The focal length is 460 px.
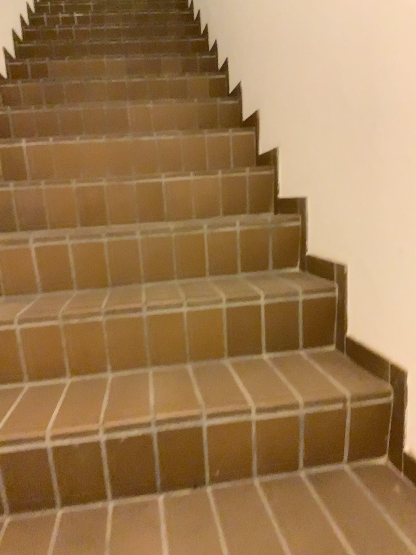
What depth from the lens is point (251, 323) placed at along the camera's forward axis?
1.28 meters

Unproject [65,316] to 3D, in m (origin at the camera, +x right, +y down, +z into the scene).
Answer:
(-0.37, 0.12, 1.20)

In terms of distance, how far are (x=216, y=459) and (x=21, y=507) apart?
1.39 feet

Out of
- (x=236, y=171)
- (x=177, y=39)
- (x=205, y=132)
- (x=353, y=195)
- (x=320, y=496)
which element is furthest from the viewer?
(x=177, y=39)

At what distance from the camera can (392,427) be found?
102 cm

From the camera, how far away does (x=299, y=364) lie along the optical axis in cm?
120

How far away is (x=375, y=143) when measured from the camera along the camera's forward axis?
1.04m

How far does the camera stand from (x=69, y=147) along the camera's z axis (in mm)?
2000

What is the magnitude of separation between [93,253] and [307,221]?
2.31ft

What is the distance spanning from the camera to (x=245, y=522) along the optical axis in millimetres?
892

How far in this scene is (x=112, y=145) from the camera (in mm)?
2008

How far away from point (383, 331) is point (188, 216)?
2.90 feet

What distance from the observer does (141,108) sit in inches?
88.3

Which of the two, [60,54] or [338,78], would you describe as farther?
[60,54]

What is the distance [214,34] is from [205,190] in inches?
61.9

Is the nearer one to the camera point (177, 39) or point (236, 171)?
point (236, 171)

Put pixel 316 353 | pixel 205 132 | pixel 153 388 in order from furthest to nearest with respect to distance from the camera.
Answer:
pixel 205 132, pixel 316 353, pixel 153 388

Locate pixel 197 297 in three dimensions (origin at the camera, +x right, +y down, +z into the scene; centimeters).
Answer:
(-3, 7, 126)

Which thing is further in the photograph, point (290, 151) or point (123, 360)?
point (290, 151)

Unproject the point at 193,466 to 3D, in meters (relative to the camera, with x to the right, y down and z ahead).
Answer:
(-0.03, 0.43, 1.02)

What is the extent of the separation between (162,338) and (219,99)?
5.02 feet

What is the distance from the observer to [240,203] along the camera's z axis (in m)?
1.73

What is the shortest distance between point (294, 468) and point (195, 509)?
0.25 m
